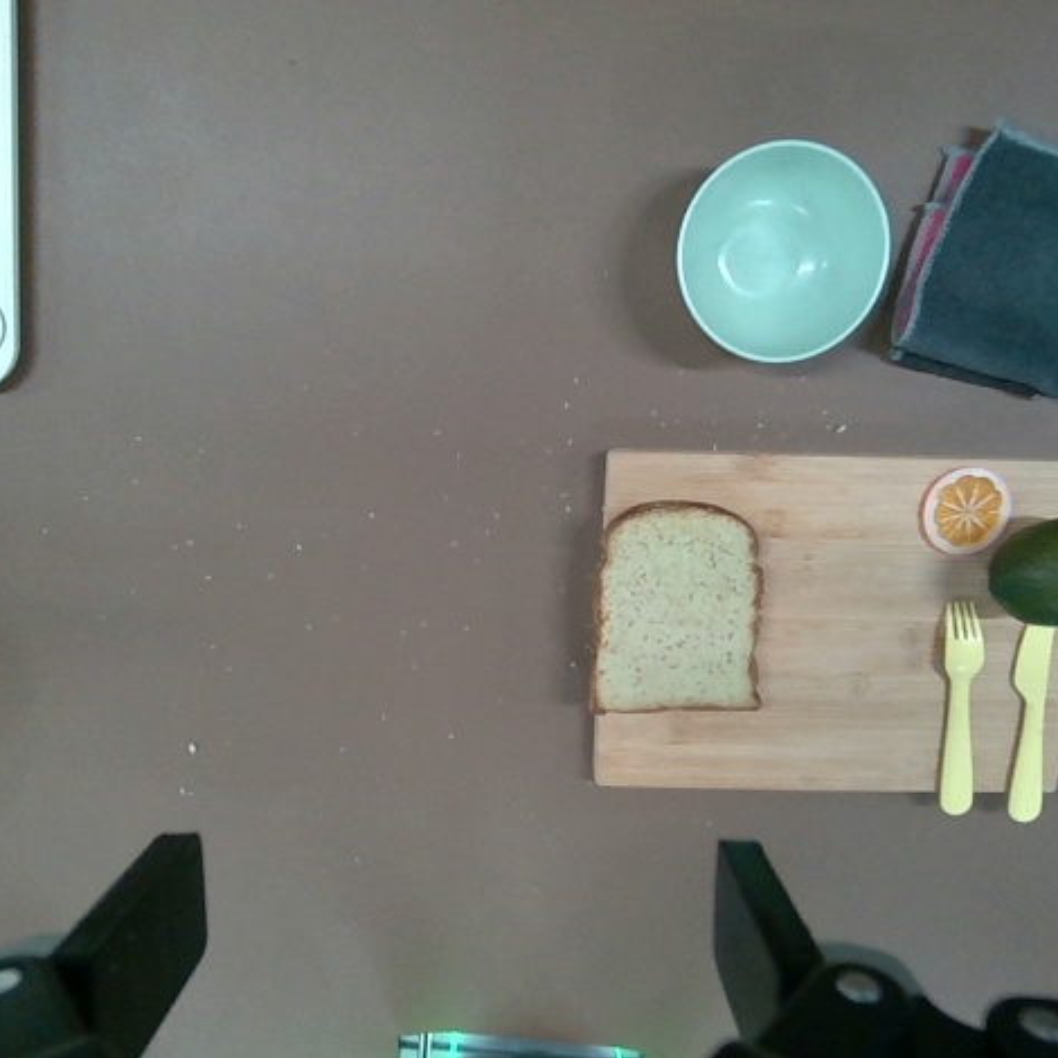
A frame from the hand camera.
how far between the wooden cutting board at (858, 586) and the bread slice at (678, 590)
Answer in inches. That's roughly 4.8 in.
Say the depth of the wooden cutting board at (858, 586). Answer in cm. Approximately 57.6 cm.
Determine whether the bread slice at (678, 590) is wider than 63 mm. yes
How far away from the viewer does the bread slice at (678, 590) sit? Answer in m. It's roughly 0.567 m from the lens.
